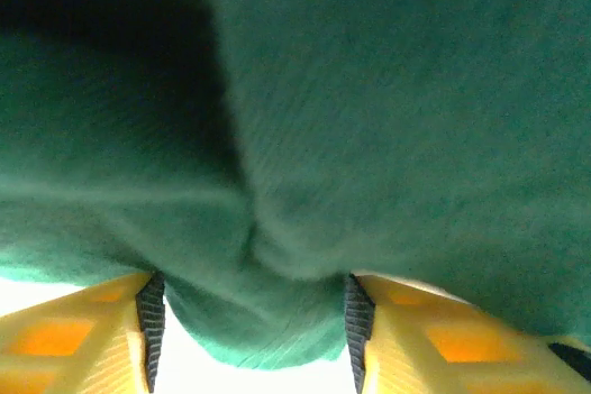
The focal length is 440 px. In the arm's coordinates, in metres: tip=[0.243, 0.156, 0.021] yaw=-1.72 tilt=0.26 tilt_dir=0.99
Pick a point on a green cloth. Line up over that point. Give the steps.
Green cloth: at (260, 84)
Where the gripper would land: (260, 283)
Offset right in the picture ≈ 0.002 m
Offset up in the picture ≈ 0.048 m
Picture right, in the arm's axes = (cos(yaw), sin(yaw)) = (cos(-1.72), sin(-1.72)) = (-0.149, -0.989)
Picture up, in the arm's axes = (-sin(yaw), cos(yaw)) = (0.989, -0.149)
Move = offset right × picture right + offset up × picture up = 0.002 × (-0.149, -0.989) + 0.048 × (0.989, -0.149) = (0.047, -0.009) m
Goal = tip + move = (0.243, 0.156) + (0.047, -0.009) = (0.290, 0.147) m
Distance to move = √(0.047² + (-0.009)²) = 0.048 m
Lined up to begin with (within 0.02 m)? 0.048 ≥ 0.02, so no
